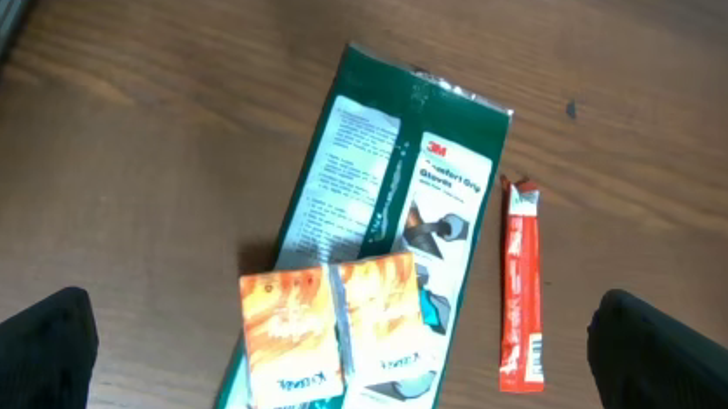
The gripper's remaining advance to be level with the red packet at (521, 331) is 222 millimetres.
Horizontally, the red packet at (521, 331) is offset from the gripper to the right.
